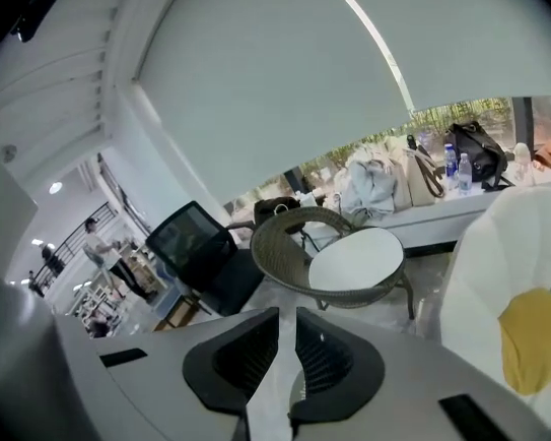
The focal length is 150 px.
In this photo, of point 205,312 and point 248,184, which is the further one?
point 205,312

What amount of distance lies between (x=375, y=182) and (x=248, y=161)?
2.823 ft

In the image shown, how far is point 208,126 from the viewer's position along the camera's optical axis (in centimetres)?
107.8

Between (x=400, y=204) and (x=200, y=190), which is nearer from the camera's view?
(x=400, y=204)

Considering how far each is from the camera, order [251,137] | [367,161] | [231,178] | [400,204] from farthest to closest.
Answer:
[231,178] > [251,137] > [367,161] > [400,204]

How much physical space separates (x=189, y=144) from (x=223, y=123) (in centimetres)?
50.2

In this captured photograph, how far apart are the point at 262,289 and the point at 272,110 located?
1.359 meters

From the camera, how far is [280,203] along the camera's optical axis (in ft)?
3.118

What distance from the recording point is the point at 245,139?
3.330 ft

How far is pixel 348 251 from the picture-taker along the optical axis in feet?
1.987

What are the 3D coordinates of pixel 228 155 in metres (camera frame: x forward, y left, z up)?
(1.162, 0.369, 0.508)

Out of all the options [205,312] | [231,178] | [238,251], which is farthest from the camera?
[205,312]

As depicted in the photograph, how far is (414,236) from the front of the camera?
2.156 ft

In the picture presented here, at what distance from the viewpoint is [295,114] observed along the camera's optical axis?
77.5cm

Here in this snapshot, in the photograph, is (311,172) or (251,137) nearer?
(251,137)

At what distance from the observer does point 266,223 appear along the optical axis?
657mm

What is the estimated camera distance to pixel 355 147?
3.535 ft

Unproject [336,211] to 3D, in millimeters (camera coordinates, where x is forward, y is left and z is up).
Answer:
(768, -318, 49)

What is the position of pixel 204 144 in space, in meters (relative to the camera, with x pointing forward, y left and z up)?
(1.205, 0.605, 0.645)

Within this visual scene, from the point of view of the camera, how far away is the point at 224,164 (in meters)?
1.229

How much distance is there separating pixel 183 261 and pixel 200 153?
0.936 meters

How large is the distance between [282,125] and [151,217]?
2683 millimetres

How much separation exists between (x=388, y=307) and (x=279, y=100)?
4.192ft
